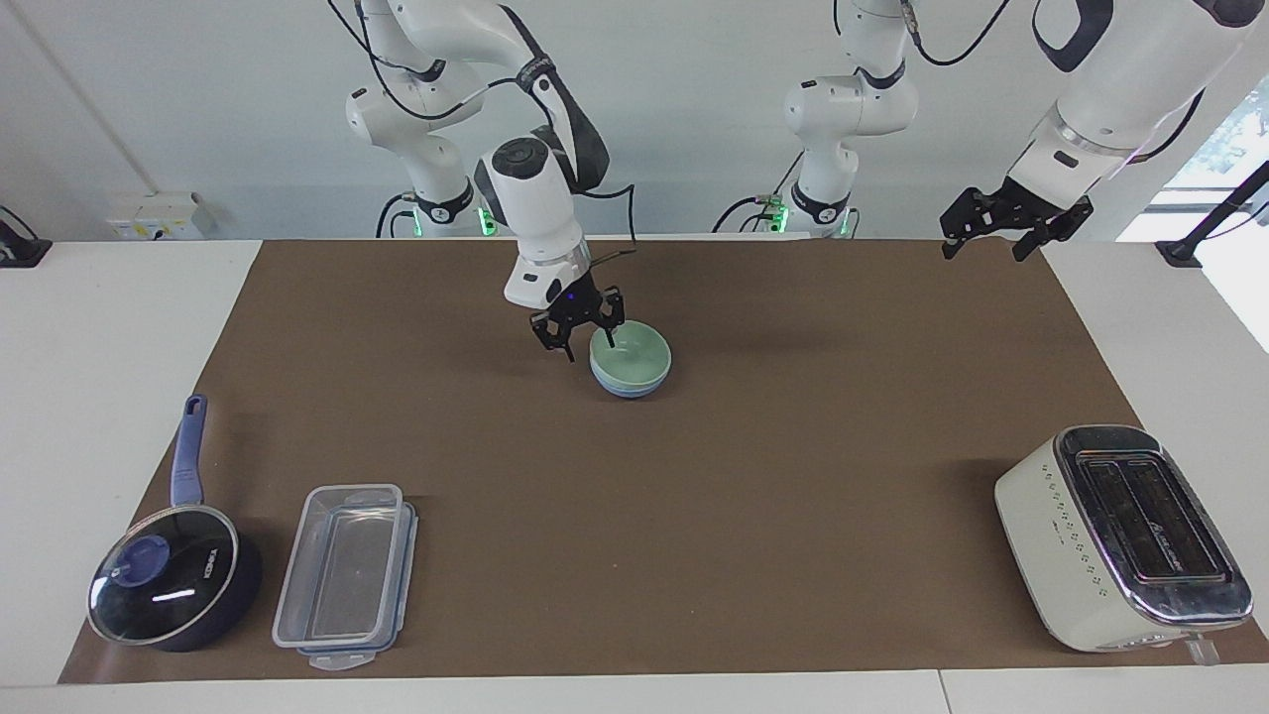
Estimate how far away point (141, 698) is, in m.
0.76
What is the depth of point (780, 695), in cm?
77.3
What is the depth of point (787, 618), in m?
0.83
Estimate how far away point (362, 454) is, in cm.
95.5
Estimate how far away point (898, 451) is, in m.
0.97
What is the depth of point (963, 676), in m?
0.79
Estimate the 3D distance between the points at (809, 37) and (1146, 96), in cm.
120.4
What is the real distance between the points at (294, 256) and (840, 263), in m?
1.08
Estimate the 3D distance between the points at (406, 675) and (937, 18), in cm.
180.6
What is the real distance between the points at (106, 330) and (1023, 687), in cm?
154.5
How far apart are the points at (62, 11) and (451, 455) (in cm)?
150.4
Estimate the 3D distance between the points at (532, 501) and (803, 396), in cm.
48.2
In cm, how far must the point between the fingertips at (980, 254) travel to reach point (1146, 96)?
27.0
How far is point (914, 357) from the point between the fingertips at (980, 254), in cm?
34.7
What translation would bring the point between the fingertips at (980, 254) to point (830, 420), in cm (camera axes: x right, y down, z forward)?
-11.1, 23.5, 24.5
